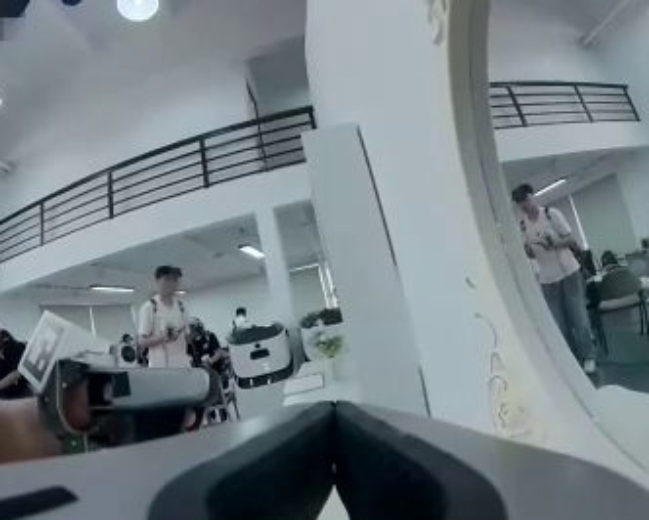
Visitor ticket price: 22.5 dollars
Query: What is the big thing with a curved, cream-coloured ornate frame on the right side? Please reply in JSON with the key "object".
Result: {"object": "mirror"}
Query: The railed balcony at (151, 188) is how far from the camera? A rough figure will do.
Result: 3.7 meters.
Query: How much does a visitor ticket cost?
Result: A visitor ticket costs 22.5 dollars.
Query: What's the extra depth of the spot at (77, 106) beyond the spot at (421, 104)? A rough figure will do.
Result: 3.2 meters.
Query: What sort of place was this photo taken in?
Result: A large white indoor room
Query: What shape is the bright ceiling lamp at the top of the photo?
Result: The lamp looks round.
